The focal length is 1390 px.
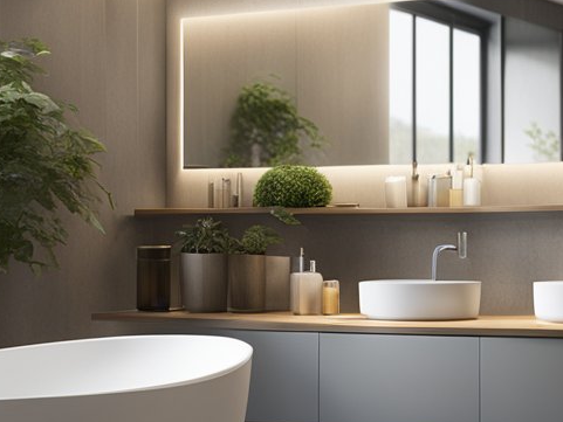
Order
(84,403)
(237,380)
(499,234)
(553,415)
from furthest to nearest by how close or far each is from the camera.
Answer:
1. (499,234)
2. (553,415)
3. (237,380)
4. (84,403)

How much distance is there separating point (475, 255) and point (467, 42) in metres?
0.90

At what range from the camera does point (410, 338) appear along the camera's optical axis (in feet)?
17.4

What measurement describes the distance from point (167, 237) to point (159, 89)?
0.71m

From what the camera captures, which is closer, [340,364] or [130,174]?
[340,364]

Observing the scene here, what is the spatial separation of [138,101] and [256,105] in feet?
1.81

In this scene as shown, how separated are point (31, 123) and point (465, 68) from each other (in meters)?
2.01

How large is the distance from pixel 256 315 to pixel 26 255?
123cm

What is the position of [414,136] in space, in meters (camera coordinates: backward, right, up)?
(-6.11, 0.58, 0.32)

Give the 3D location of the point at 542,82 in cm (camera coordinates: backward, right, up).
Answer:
(-581, 106, 52)

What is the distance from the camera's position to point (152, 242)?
258 inches

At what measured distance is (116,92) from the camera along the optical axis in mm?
6323

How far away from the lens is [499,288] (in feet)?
19.5

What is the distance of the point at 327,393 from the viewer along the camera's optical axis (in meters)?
5.44

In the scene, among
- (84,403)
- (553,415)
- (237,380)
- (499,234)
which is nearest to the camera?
(84,403)

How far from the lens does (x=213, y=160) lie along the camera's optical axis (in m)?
6.47

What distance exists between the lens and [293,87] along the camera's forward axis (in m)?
6.38

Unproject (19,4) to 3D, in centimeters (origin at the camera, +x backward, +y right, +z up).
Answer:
(-579, -110, 87)

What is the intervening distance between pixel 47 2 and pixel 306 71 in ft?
3.97

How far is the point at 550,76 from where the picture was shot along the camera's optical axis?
5.80 metres

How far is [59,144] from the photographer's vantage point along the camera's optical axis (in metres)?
5.23

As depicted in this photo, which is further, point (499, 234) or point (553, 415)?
point (499, 234)
